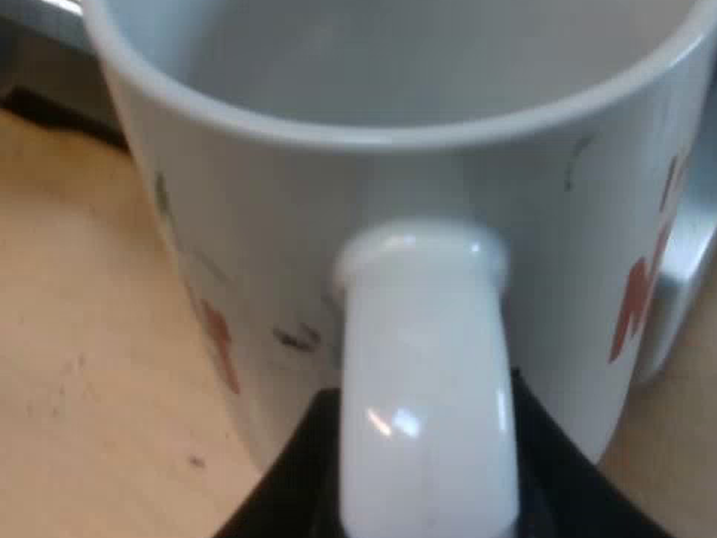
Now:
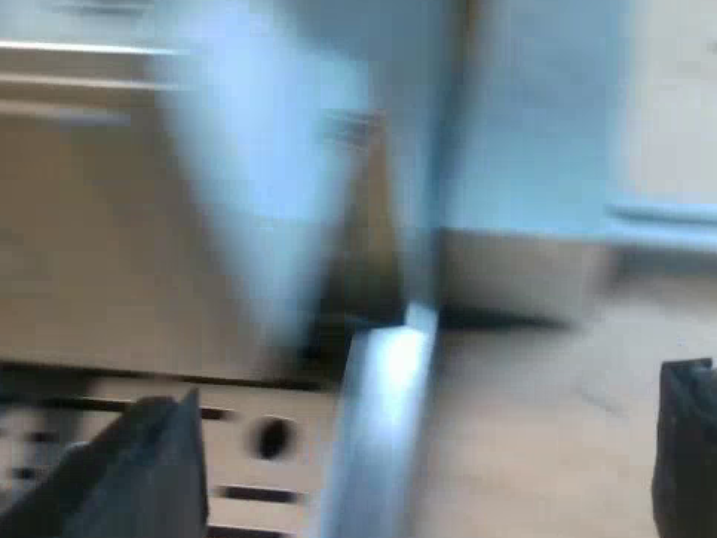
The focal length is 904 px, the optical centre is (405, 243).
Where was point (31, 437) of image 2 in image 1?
hidden
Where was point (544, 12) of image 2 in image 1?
out of view
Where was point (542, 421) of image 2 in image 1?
out of view
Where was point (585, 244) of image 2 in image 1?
out of view
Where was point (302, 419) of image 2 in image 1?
hidden
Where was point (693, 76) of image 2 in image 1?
out of view
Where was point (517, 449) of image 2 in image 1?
out of view
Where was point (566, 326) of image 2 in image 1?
out of view
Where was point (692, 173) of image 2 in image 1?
out of view
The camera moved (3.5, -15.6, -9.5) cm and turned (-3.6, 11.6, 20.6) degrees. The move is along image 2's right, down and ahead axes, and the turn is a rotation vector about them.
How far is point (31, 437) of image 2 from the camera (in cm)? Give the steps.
In image 1: hidden, so can't triangulate
Depth by eye ≈ 39.6 cm
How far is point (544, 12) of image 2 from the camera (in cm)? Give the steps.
In image 1: out of view, so can't triangulate
Depth by eye ≈ 49.4 cm
